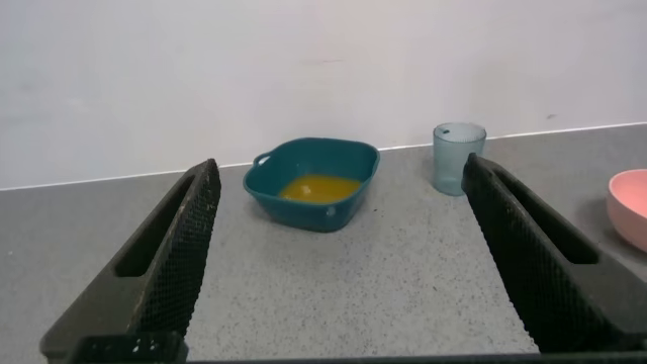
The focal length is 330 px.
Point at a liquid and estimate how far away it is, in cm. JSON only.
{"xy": [317, 188], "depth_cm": 64.8}
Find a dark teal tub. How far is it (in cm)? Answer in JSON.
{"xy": [308, 156], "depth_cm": 67.8}
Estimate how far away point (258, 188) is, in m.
0.585
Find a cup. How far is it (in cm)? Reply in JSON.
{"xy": [470, 135], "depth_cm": 57.4}
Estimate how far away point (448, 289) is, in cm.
41.6
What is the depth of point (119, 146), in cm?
78.8
